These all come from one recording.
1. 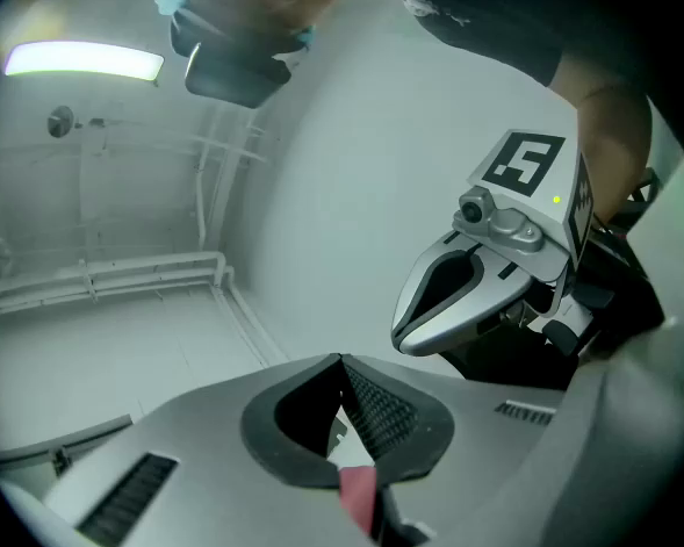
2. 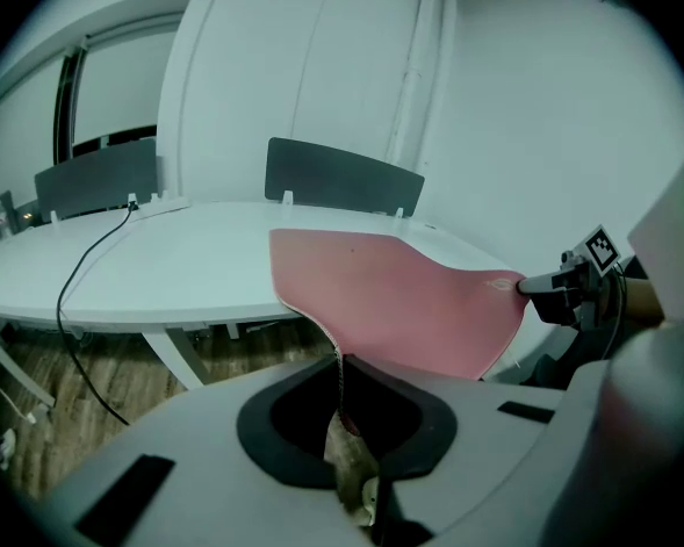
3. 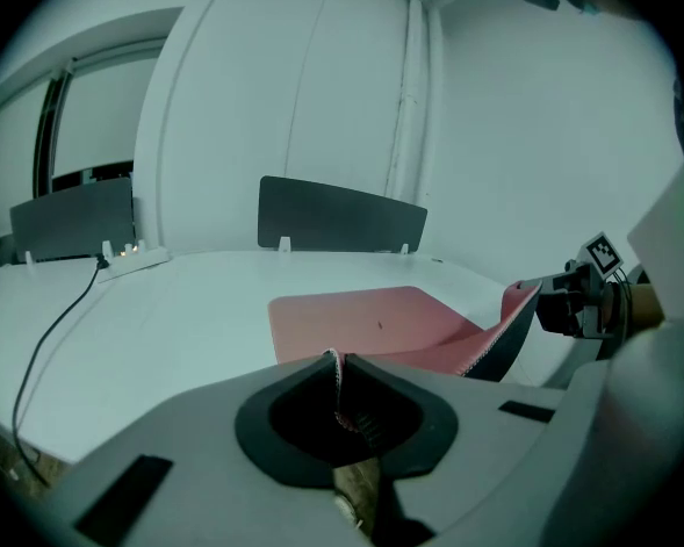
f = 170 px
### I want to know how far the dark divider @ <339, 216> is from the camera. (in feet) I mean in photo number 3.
The camera is 2.2 feet from the dark divider @ <339, 216>.

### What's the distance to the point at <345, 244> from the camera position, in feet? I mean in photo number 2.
It's roughly 1.3 feet from the lens.

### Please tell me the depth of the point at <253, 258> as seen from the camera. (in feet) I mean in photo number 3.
The camera is 1.7 feet from the point at <253, 258>.

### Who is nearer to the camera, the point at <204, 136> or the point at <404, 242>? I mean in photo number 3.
It's the point at <204, 136>.

